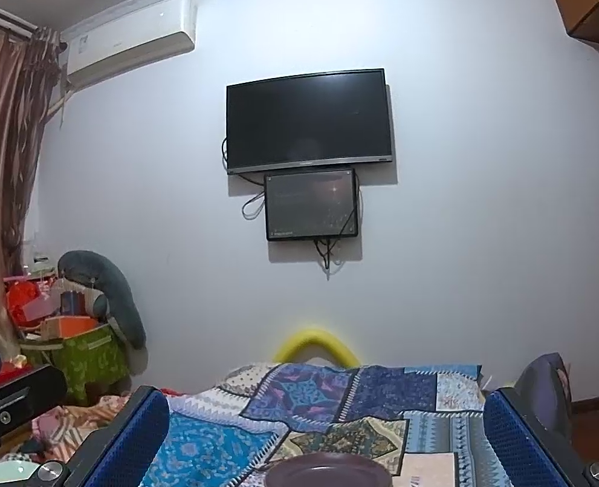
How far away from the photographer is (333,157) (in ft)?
5.07

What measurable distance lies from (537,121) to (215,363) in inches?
76.38

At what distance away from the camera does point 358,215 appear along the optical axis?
1.59 m

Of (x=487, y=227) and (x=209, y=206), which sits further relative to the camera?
(x=209, y=206)

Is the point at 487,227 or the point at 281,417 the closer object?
the point at 281,417

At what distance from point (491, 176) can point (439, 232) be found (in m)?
0.36

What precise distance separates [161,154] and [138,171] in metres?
0.15

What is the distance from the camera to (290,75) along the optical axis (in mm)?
1580

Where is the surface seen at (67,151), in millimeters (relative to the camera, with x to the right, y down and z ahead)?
(-1387, -587, 1893)

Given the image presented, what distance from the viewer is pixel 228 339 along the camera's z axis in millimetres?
1705

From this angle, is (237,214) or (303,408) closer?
(303,408)

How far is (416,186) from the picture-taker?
155.3 cm

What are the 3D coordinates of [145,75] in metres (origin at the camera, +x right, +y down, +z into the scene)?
(-0.848, -0.939, 1.797)

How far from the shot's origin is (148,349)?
1780 mm

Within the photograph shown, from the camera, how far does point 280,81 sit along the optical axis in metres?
1.58

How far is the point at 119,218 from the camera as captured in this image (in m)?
1.81

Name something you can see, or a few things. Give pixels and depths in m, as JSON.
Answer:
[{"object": "empty dark purple plate", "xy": [329, 482], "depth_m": 0.489}]

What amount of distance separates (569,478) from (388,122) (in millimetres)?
1594
